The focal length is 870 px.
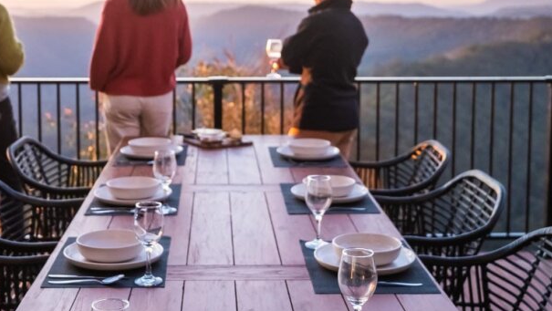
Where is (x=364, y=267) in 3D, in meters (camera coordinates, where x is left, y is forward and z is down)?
(-0.16, 1.62, 0.20)

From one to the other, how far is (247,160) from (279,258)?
1387 millimetres

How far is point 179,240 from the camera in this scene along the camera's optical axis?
8.14 ft

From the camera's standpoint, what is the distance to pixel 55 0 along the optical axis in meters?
10.9

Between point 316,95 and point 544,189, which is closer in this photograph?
point 316,95

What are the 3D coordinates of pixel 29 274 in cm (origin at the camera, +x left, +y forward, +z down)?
(82, 291, 39)

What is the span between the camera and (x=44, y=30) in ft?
35.0

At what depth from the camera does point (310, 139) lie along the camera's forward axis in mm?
3922

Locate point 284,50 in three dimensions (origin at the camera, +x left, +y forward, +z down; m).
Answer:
(-0.04, 4.48, -0.54)

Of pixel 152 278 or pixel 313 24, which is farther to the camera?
pixel 313 24

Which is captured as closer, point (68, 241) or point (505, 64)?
point (68, 241)

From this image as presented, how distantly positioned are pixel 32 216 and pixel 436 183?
169cm

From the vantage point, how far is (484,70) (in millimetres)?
21919

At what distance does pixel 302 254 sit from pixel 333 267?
0.58 ft

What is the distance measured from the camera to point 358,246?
230cm

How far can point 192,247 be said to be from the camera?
241cm

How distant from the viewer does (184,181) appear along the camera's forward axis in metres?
3.28

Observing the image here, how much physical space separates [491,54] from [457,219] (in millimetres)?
19754

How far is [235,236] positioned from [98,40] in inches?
73.8

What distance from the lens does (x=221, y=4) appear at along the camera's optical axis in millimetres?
11152

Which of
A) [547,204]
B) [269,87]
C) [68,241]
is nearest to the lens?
[68,241]

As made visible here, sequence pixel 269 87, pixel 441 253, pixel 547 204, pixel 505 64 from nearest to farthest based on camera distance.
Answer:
pixel 441 253
pixel 547 204
pixel 269 87
pixel 505 64

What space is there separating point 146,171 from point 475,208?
4.08 feet
